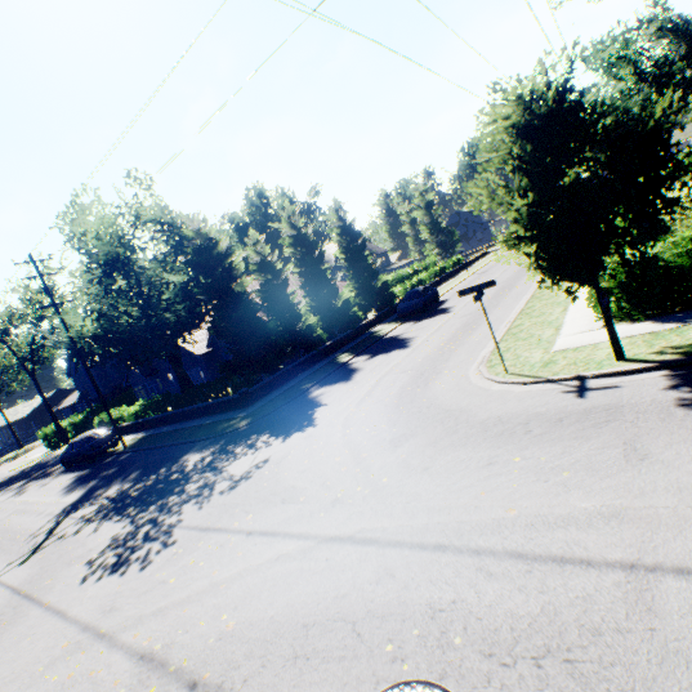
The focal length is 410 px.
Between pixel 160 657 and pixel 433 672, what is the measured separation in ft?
13.2

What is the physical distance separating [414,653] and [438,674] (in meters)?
0.35

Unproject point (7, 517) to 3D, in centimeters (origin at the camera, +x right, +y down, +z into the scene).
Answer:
(-1592, 805, 1827)

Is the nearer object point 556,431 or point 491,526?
point 491,526

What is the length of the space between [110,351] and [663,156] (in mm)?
27314

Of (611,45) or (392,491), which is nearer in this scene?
(392,491)

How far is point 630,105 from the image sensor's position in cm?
6677

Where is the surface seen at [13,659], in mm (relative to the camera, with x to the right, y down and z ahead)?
(-5957, 5609, 6946)

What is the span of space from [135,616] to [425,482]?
5.56 metres

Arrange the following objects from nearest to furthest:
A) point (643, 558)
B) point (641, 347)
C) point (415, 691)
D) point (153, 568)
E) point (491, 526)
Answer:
point (415, 691) → point (643, 558) → point (491, 526) → point (153, 568) → point (641, 347)

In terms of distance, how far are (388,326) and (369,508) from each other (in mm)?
22097

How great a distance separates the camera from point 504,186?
9054 millimetres

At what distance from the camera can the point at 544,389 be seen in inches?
374

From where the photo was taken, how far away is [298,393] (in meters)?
19.1

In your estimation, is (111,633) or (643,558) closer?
(643,558)

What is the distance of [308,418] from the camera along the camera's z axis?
48.2ft

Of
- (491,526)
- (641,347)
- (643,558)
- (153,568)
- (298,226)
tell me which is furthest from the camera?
(298,226)

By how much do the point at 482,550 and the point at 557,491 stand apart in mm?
1492

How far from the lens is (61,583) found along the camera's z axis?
9.23 m

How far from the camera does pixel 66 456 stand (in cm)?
2439

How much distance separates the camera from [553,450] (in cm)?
710

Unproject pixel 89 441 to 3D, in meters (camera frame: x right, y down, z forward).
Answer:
(-15.17, 5.65, 23.34)

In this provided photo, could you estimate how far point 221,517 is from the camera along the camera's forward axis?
372 inches
